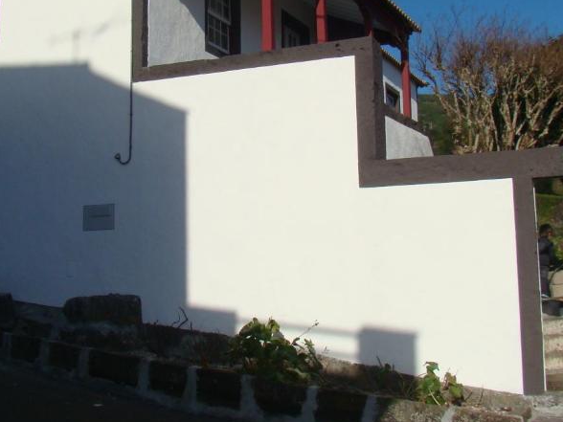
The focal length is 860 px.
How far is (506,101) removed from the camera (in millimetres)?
14307

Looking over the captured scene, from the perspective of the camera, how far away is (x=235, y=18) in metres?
13.4

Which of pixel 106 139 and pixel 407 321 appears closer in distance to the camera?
pixel 407 321

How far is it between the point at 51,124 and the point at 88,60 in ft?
3.25

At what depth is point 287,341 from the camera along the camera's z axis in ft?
29.3

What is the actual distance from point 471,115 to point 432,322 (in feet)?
23.6

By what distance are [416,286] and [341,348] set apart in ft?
3.38

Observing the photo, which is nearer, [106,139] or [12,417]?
[12,417]

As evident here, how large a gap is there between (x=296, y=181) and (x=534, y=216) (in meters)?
2.56

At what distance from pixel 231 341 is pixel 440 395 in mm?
2351

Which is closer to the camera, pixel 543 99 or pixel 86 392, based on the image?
pixel 86 392

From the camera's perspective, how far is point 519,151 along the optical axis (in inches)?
317

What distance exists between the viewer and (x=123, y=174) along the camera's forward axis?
10520mm

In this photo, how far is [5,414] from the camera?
7.20m

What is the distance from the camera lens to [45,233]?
11051 mm

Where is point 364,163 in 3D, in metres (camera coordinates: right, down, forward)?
(0.85, -0.50, 8.83)

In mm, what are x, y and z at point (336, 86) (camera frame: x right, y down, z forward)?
(595, -1346, 9205)

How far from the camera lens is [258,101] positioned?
9.62m

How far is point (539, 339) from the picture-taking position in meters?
7.87

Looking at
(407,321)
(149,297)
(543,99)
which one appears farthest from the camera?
(543,99)

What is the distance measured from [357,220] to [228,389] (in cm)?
220

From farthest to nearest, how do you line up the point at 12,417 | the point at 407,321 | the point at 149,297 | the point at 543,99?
the point at 543,99, the point at 149,297, the point at 407,321, the point at 12,417

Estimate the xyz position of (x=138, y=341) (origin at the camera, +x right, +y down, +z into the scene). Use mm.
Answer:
(-1598, 1449, 9612)
